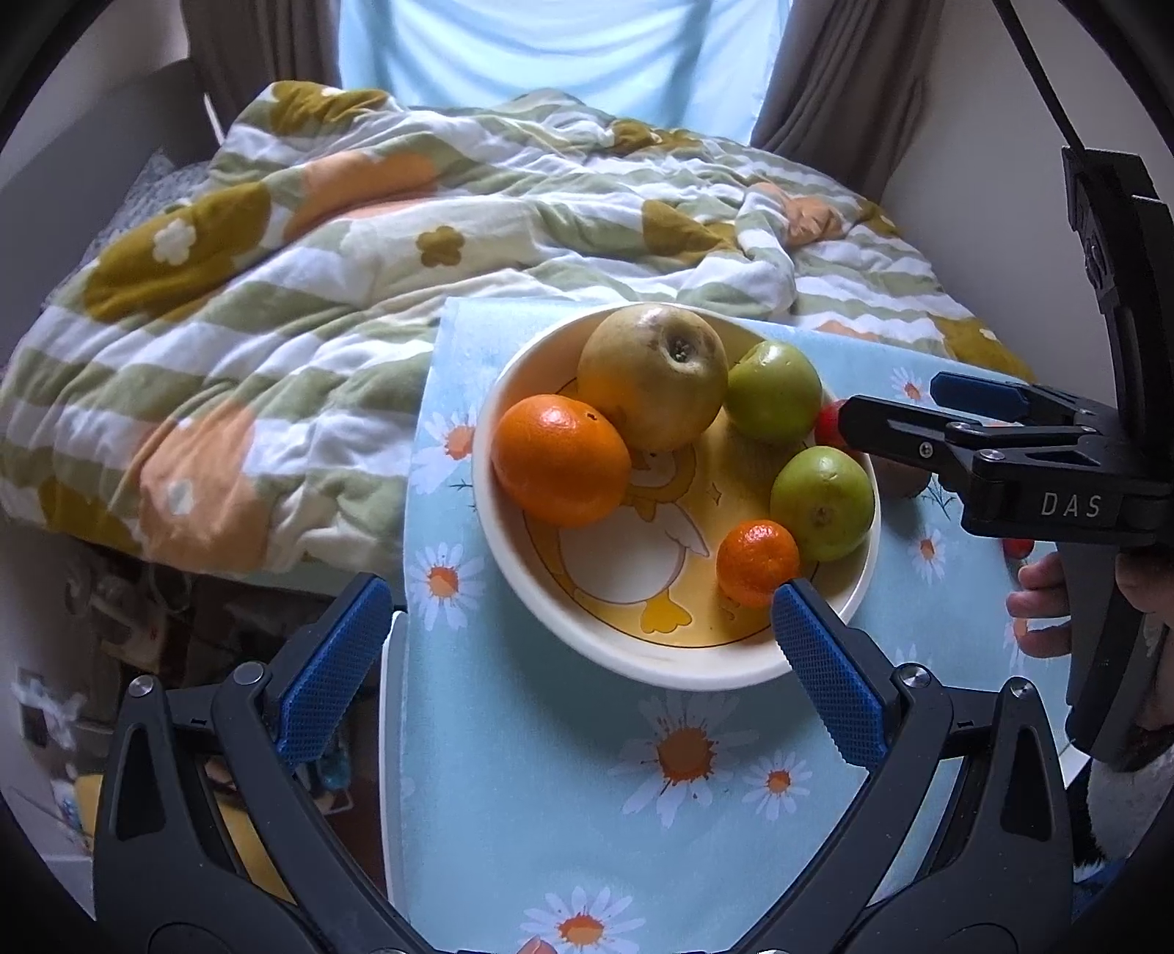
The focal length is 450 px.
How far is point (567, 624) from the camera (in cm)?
15.1
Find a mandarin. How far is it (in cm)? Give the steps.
Position in the image: (560, 459)
Edges: (497, 428), (625, 492)
Apparent size = sqrt((625 - 497)^2 + (492 - 428)^2) = 143 px
Actual size: about 5.6 cm
Depth = focal length * actual size / apparent size = 450 * 5.6 / 143 = 17.6 cm
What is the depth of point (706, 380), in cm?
18.9
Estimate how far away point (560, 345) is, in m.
0.224
